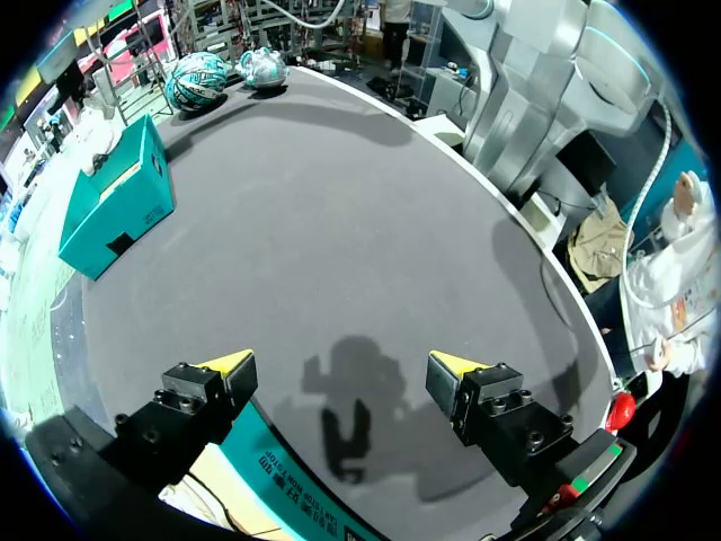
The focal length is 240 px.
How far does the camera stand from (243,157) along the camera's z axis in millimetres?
463

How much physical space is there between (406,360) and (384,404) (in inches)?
2.75

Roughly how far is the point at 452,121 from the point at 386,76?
80.72 inches

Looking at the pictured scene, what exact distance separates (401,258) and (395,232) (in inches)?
1.96

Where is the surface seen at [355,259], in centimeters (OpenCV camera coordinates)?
(0.3, -1.6, 37.4)

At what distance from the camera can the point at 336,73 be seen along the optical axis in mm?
2294

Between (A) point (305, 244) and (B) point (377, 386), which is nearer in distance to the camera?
(B) point (377, 386)

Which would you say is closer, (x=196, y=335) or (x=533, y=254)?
(x=196, y=335)

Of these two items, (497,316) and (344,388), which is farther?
(497,316)

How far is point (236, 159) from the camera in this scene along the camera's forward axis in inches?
18.10

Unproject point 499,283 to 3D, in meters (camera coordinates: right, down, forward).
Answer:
(0.265, 0.024, 0.375)

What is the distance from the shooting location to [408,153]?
496 millimetres

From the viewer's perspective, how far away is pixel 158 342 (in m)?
0.288

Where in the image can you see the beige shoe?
(197, 496)

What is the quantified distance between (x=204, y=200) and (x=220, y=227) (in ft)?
0.311

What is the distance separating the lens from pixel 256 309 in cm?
33.0

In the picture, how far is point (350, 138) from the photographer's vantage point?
1.658ft

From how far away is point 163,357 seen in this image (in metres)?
0.280
